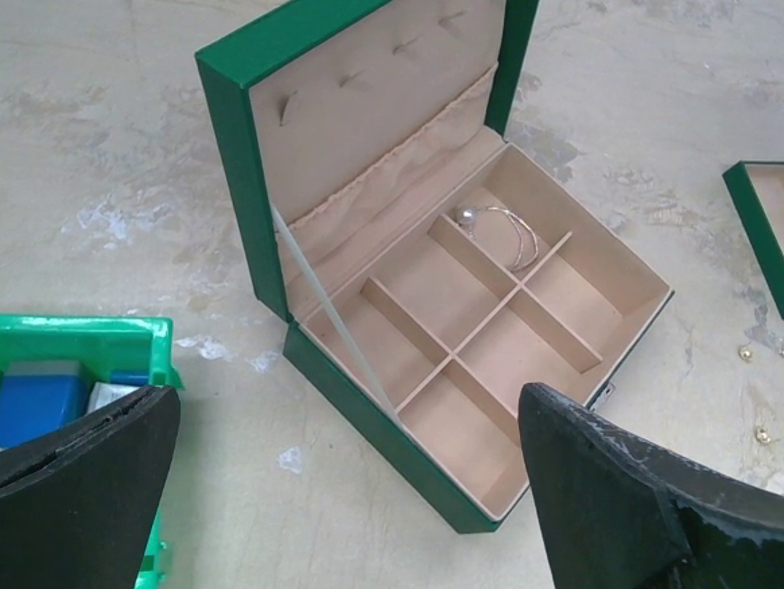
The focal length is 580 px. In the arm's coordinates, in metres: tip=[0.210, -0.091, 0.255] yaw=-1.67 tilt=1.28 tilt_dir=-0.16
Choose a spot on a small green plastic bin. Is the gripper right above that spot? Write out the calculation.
Small green plastic bin: at (26, 341)
Spot straight below the gripper: (285, 500)
Error right in the picture ≈ -0.148 m
Error up in the picture ≈ 0.071 m
Picture right, in the arm's axes = (cos(yaw), sin(yaw)) = (cos(-1.67), sin(-1.67)) = (-0.099, -0.995)
Picture up, in the arm's axes = (-sin(yaw), cos(yaw)) = (0.995, -0.099)
Move = error right × picture right + error up × picture up = -0.148 × (-0.099, -0.995) + 0.071 × (0.995, -0.099) = (0.085, 0.140) m
Target = tip + move = (0.210, -0.091) + (0.085, 0.140) = (0.295, 0.049) m
Distance to move = √(0.085² + 0.140²) = 0.164 m
Lined up (within 0.02 m)? 0.164 ≥ 0.02, so no
